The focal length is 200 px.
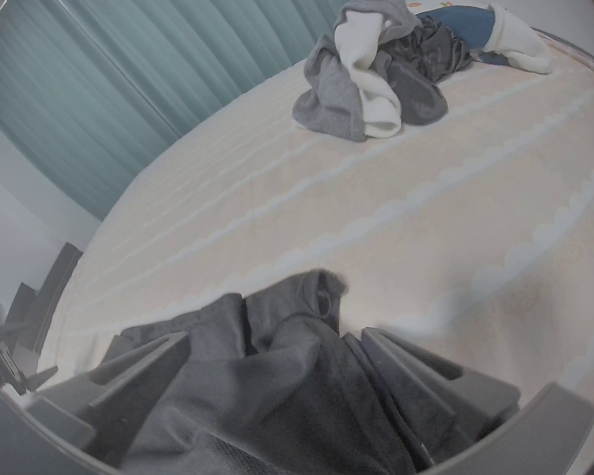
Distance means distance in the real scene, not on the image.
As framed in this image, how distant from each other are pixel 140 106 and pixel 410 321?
182.6 centimetres

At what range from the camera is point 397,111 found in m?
0.18

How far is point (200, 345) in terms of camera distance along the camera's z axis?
122 mm

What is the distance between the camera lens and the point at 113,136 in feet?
3.67

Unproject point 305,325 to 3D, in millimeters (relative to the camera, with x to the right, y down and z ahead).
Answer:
(5, 47, 104)

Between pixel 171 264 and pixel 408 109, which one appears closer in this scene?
pixel 408 109

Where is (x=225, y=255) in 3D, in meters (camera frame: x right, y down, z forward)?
(-0.071, 0.018, 0.191)

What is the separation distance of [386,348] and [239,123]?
1.881 feet

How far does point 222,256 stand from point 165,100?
5.167ft

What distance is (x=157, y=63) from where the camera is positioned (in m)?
0.85

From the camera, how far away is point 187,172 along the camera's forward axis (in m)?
0.44

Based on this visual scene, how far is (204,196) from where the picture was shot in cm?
29.4

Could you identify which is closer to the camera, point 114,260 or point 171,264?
point 171,264

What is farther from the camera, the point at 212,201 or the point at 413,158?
the point at 212,201

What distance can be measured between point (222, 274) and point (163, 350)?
11.1 cm

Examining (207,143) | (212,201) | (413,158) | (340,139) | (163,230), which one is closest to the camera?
(413,158)

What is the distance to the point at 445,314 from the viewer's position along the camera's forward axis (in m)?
0.09

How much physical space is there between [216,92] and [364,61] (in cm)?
140.1

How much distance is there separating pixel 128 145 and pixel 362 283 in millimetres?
1969

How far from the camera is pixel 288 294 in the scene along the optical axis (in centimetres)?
11.9

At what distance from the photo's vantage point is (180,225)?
0.28 m

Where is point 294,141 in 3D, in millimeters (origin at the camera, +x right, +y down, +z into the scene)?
(-1, -135, 267)

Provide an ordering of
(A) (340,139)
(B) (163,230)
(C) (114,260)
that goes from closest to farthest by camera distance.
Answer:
1. (A) (340,139)
2. (B) (163,230)
3. (C) (114,260)
